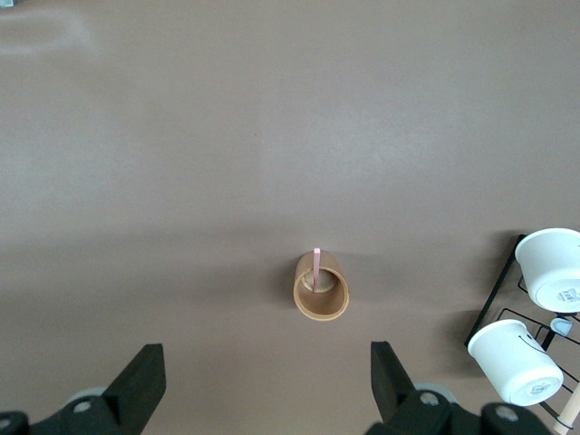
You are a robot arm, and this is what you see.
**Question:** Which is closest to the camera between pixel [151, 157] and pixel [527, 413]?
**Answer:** pixel [527, 413]

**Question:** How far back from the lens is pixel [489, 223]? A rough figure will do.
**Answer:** 605 mm

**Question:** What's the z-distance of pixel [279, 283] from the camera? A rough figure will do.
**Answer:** 630 mm

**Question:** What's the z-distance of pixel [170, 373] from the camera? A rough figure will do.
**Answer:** 657 mm

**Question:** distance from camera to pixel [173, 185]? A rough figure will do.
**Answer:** 617 mm

